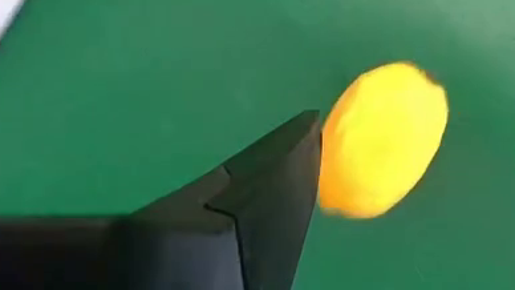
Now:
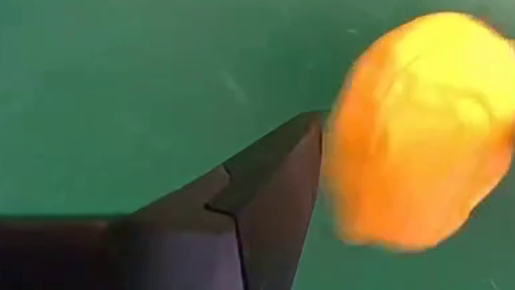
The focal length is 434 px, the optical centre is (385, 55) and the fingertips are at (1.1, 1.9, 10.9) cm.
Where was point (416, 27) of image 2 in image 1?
[378, 73]
